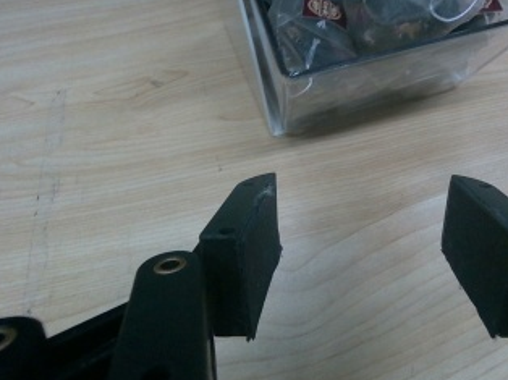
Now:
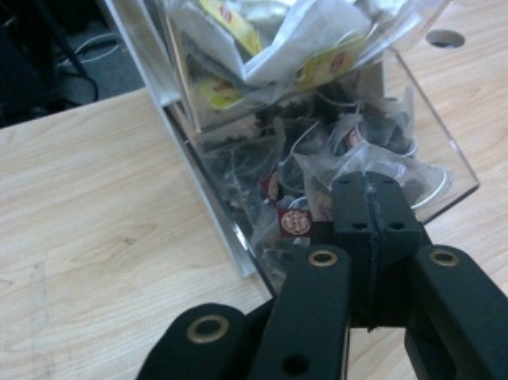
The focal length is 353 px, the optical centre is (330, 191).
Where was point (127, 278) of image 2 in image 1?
[147, 118]
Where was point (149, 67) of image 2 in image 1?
out of view
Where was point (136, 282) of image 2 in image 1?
[157, 122]
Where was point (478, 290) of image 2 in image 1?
on the gripper
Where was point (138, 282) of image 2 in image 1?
[159, 123]
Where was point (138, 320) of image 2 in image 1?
[152, 159]
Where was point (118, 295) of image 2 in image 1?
[136, 131]
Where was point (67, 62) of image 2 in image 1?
out of view
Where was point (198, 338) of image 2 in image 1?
on the gripper
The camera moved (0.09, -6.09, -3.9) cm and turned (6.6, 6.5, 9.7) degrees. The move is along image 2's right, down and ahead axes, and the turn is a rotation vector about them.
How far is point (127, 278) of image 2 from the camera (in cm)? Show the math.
Same point in image 1: (147, 118)
Lens distortion: small
Without the rotation = (147, 118) rotated by (-6.6, -6.5, -9.7) degrees = (89, 193)
Shift in y = 193 − 278 = -85 px
Pixels from centre = 193 − 191 = 2 px
Depth = (focal length × move down − pixels from centre × move ahead) / shift = (353 × (-6.09) − 2 × (-3.9)) / (-85) = (-2149.77 − (-7.8)) / (-85) = -2141.97 / (-85) = 25.2 cm
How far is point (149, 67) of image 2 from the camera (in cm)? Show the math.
Same point in image 1: out of view, so can't triangulate
Depth ≈ 15.5 cm
